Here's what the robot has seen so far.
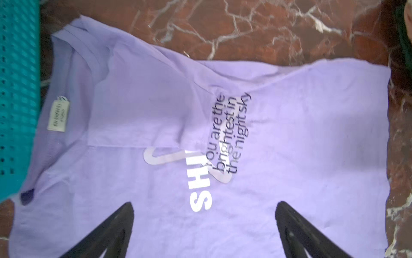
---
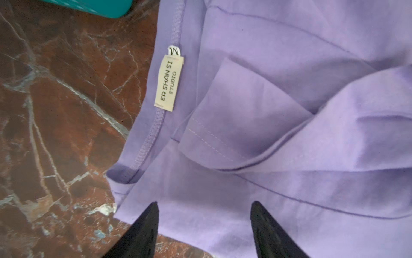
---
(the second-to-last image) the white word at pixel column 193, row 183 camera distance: 221 mm
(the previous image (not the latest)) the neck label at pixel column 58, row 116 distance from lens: 200 mm
